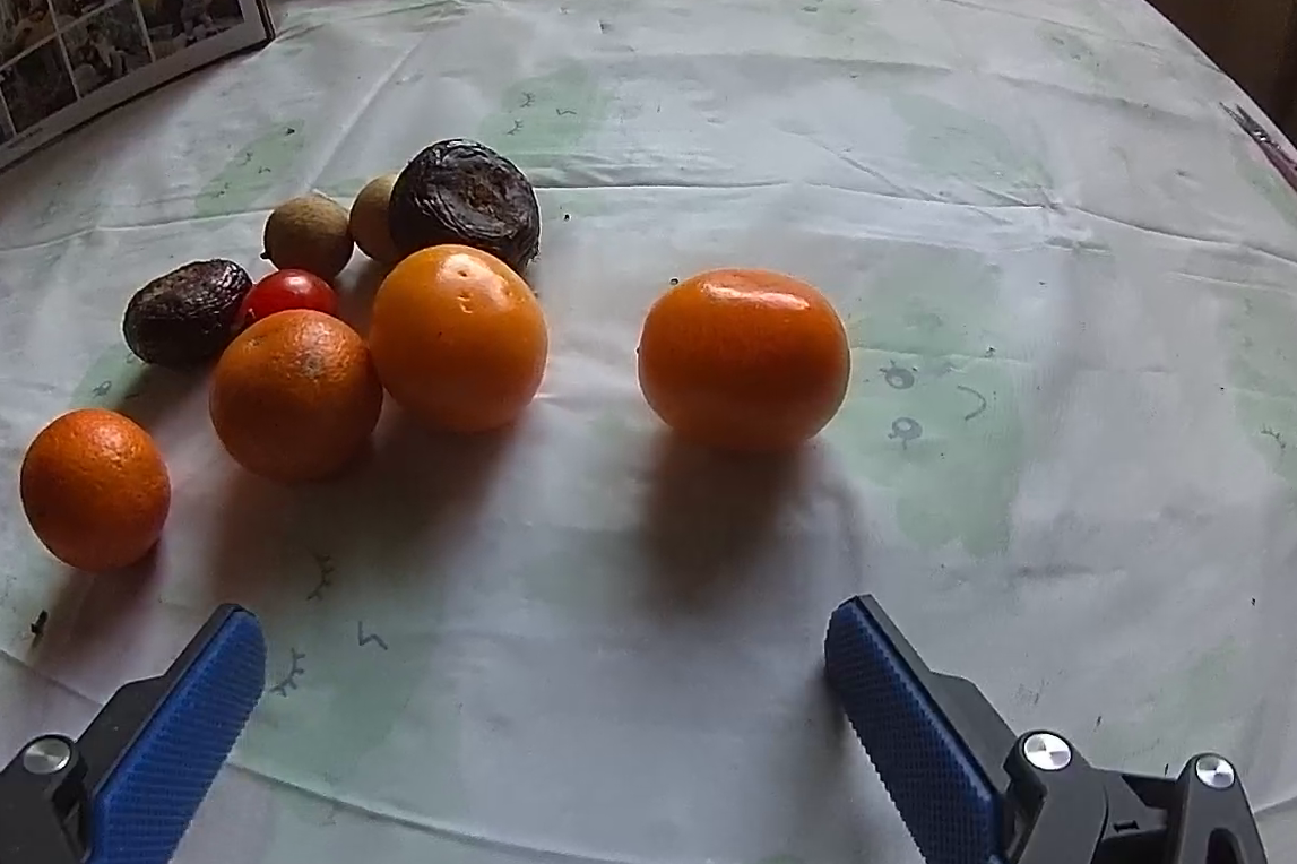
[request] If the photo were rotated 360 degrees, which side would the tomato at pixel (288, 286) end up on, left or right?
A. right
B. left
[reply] B
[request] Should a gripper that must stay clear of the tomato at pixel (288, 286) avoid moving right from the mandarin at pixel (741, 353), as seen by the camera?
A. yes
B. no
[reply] B
